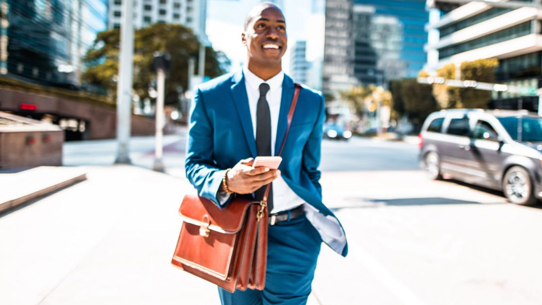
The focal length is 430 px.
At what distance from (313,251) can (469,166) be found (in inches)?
333

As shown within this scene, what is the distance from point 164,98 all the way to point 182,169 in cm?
3947

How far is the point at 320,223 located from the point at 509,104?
50.3 meters

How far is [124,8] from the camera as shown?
10.9 metres

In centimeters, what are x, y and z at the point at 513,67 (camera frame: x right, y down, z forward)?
(2716, -951, 4762)

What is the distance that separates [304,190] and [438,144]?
9573 millimetres

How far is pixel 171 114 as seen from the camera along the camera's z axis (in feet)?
194

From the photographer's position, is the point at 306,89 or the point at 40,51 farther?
the point at 40,51

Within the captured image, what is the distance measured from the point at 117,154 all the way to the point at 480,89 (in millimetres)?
39190

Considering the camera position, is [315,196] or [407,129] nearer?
[315,196]

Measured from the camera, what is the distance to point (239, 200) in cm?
161

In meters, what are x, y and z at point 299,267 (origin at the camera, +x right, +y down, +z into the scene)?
(0.12, 0.48, 1.79)

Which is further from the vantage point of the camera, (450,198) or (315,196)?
(450,198)

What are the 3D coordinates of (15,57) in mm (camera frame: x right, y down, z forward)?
(-22707, -8391, 37812)

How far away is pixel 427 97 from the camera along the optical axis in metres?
48.7

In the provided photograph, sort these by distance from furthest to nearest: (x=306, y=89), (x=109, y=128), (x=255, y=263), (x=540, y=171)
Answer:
1. (x=109, y=128)
2. (x=540, y=171)
3. (x=306, y=89)
4. (x=255, y=263)

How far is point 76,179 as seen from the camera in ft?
26.4

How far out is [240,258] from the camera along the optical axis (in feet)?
5.05

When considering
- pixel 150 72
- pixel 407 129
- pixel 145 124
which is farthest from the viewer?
pixel 407 129

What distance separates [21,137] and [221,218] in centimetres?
814

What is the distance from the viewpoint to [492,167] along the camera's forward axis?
853 centimetres

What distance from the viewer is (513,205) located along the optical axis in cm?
778

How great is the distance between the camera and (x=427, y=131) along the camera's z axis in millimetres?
11180
